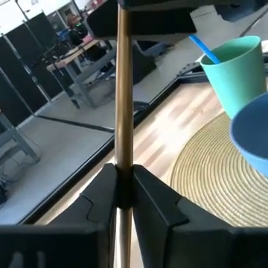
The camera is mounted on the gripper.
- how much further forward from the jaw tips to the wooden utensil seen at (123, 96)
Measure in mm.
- ~8 mm
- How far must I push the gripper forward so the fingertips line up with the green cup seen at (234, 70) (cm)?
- ~26.0 cm
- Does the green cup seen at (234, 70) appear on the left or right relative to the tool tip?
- right
